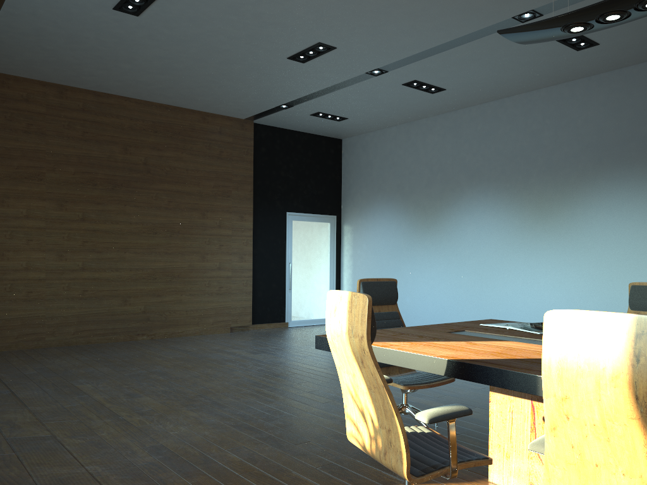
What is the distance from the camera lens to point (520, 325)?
3803mm

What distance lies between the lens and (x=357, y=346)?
7.41ft

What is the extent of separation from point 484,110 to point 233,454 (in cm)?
692

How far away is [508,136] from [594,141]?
1304 mm

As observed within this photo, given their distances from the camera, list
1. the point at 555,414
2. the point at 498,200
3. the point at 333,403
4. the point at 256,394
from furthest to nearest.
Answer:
the point at 498,200 > the point at 256,394 > the point at 333,403 > the point at 555,414

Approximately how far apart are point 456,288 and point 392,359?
6413 mm

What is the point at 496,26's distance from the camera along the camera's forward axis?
5832mm

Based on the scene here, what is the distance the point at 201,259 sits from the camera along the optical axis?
9.29 m

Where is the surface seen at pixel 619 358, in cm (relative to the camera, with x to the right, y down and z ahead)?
(76, 23, 143)

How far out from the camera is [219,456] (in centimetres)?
356

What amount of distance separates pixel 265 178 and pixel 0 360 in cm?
522

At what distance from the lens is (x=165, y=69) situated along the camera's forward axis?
23.7 ft

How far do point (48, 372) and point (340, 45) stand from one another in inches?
193

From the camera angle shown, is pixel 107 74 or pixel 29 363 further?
pixel 107 74

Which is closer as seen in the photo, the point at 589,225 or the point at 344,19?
the point at 344,19

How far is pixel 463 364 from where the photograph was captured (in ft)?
8.31

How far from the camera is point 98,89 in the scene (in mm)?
8152

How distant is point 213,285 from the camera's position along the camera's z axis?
944 cm

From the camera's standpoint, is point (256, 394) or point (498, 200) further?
point (498, 200)

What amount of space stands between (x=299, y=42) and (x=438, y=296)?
4.80 metres

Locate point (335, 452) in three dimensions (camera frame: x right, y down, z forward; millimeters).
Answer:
(80, 1203, 3654)

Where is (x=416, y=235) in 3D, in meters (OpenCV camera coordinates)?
(1.62, -0.58, 9.72)

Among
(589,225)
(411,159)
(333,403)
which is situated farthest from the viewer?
(411,159)
